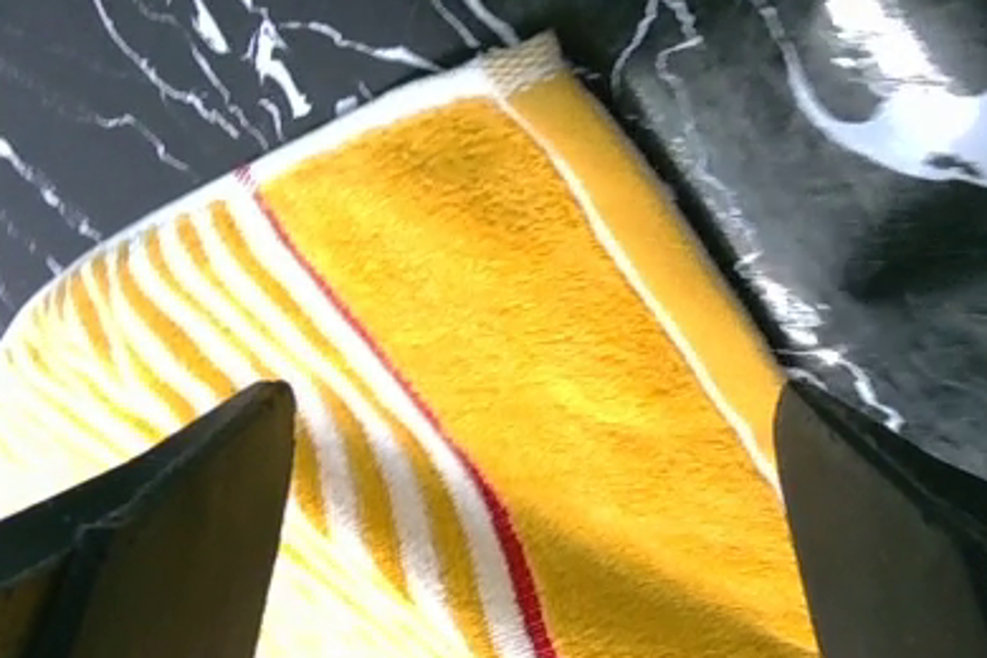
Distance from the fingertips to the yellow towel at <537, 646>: 10.0 centimetres.
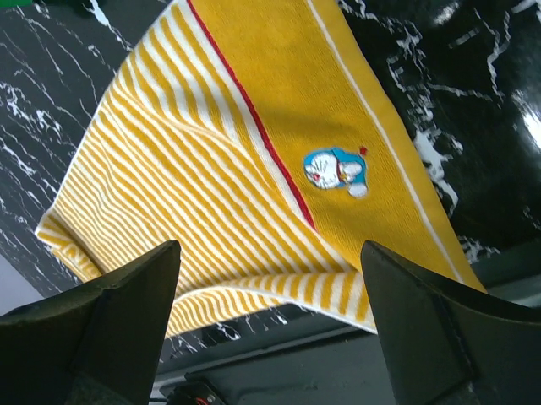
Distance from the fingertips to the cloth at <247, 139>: 12.2 centimetres.
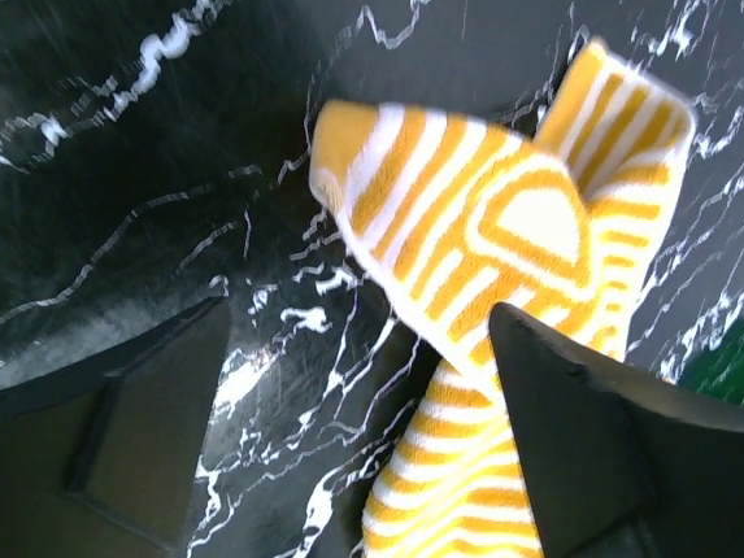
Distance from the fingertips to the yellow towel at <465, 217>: 7.3 centimetres.
